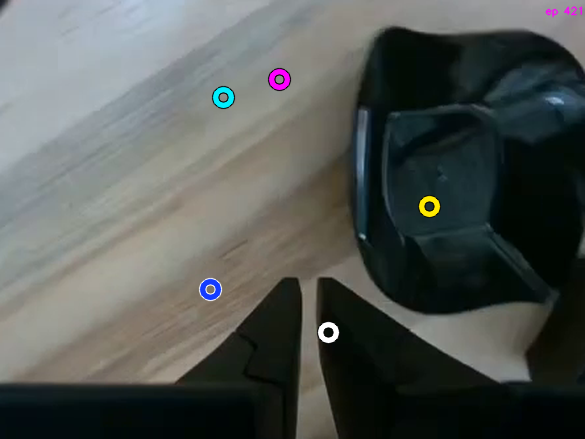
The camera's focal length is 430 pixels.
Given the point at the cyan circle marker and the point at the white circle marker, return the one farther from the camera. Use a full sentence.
Between the point at the cyan circle marker and the point at the white circle marker, the object deeper in the scene is the point at the cyan circle marker.
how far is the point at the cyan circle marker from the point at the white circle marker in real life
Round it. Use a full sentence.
The 3D distance between the point at the white circle marker and the point at the cyan circle marker comes to 3 inches.
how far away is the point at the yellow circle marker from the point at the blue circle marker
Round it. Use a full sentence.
The point at the blue circle marker and the point at the yellow circle marker are 3 inches apart.
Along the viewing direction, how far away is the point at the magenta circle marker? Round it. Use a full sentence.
By my estimate, the point at the magenta circle marker is 5 inches from the camera.
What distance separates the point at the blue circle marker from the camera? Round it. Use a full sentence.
From where the picture was taken, the point at the blue circle marker is about 6 inches away.
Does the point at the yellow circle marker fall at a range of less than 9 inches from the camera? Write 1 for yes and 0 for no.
1
